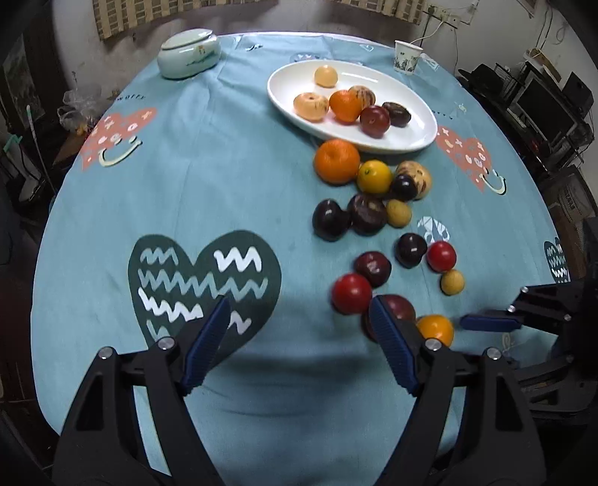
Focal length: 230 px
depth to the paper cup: 0.369 meters
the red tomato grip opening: 0.032 meters
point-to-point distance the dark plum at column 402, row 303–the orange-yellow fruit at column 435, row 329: 0.038 meters
